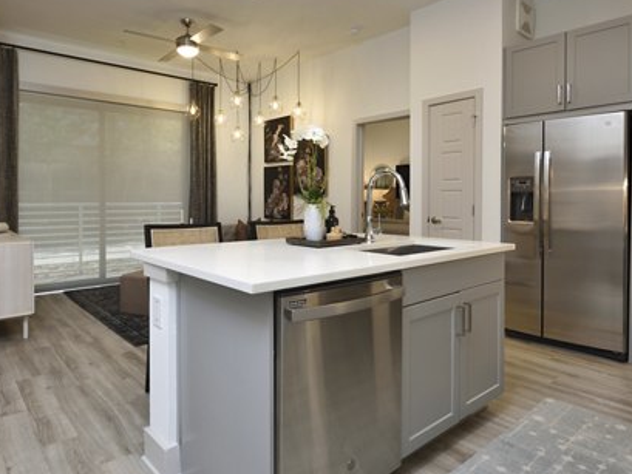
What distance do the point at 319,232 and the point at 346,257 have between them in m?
0.45

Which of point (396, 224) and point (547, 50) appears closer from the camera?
point (547, 50)

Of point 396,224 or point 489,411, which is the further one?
point 396,224

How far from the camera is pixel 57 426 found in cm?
227

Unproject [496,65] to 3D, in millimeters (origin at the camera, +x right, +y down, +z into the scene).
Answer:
(1543, -1477, 3839)

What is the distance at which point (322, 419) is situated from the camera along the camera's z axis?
1546 mm

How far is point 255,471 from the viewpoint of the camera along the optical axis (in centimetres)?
146

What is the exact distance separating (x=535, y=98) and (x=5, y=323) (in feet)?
16.5

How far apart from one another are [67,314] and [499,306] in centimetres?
403

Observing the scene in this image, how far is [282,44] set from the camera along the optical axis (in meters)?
5.35

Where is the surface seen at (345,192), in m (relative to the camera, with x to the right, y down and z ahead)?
(0.37, -0.58, 5.74)

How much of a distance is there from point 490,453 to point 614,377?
5.05 feet

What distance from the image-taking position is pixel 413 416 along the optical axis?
6.42 ft

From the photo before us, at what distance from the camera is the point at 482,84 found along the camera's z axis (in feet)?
12.9

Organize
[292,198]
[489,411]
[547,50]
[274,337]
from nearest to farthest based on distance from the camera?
1. [274,337]
2. [489,411]
3. [547,50]
4. [292,198]

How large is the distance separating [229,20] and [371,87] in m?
1.81

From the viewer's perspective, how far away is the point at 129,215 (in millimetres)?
5942

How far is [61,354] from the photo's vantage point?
10.8 ft

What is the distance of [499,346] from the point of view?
2.52 meters

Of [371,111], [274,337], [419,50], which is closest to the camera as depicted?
[274,337]

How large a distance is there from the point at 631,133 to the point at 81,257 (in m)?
5.85

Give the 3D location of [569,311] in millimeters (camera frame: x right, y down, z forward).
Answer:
(1951, 566, 3585)

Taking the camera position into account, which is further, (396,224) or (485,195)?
(396,224)
